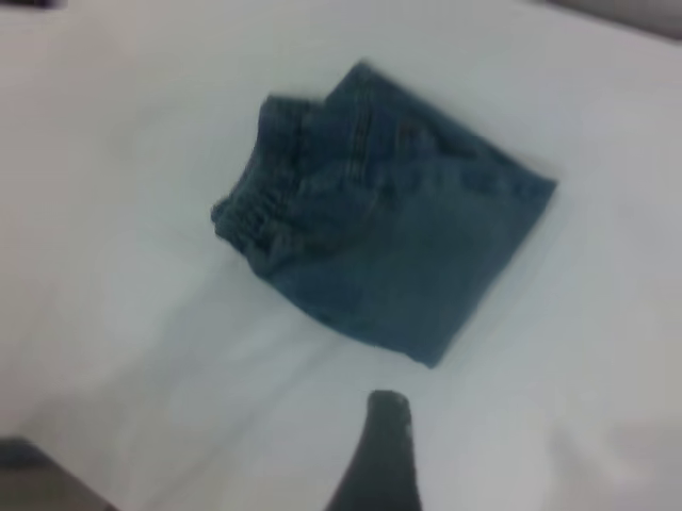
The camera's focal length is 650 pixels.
**Question:** How far into the scene is pixel <177, 410>, counting from the camera? Answer in a sentence.
**Answer:** Its depth is about 23.5 in.

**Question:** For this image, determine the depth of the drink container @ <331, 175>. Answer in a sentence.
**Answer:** This photo doesn't show any drink container.

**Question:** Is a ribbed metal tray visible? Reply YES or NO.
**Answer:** NO.

**Question:** Guess how far pixel <677, 80> is from the lens. Answer in a sentence.
**Answer:** The camera is 20.6 in from pixel <677, 80>.

**Question:** Estimate the camera's range to the pants @ <394, 250>. Answer in a sentence.
**Answer:** It's 20.8 in away.

